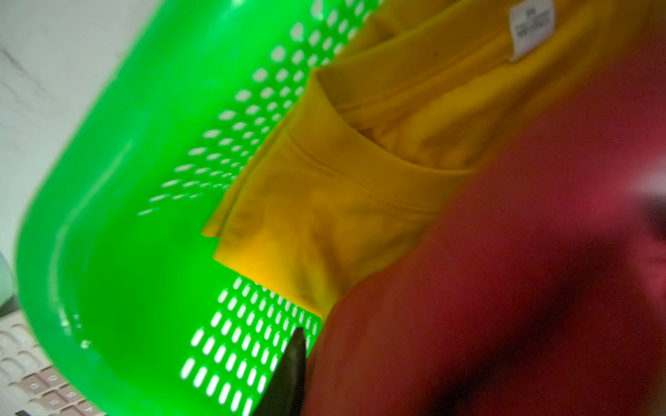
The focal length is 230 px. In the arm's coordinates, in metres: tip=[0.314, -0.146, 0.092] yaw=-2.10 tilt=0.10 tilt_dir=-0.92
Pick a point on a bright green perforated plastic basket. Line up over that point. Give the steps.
Bright green perforated plastic basket: at (167, 110)
Spot straight below the gripper: (326, 272)
Offset right in the image ≈ -0.051 m
Offset up in the image ≈ 0.081 m
Image right, in the arm's axes = (cos(yaw), sin(yaw)) = (cos(-2.10), sin(-2.10)) = (-0.505, -0.863)
Image up, in the arm's axes = (-sin(yaw), cos(yaw)) = (0.863, -0.505)
Move = offset right × image right + offset up × image up = -0.051 × (-0.505, -0.863) + 0.081 × (0.863, -0.505) = (0.096, 0.003) m
Target = tip + move = (0.314, -0.146) + (0.096, 0.003) = (0.410, -0.143) m
Distance to move = √(0.096² + 0.003²) = 0.096 m
Lined up before the move (within 0.02 m)? 0.096 ≥ 0.02, so no
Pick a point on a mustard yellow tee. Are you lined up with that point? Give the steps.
Mustard yellow tee: at (403, 116)
Spot straight below the gripper: (326, 272)
Offset right in the image ≈ 0.037 m
Offset up in the image ≈ 0.078 m
Image right, in the arm's axes = (cos(yaw), sin(yaw)) = (cos(-2.10), sin(-2.10)) = (-0.505, -0.863)
Image up, in the arm's axes = (-sin(yaw), cos(yaw)) = (0.863, -0.505)
Move = offset right × image right + offset up × image up = 0.037 × (-0.505, -0.863) + 0.078 × (0.863, -0.505) = (0.049, -0.071) m
Target = tip + move = (0.314, -0.146) + (0.049, -0.071) = (0.363, -0.217) m
Distance to move = √(0.049² + (-0.071)²) = 0.086 m
Lined up (within 0.02 m)? 0.086 ≥ 0.02, so no
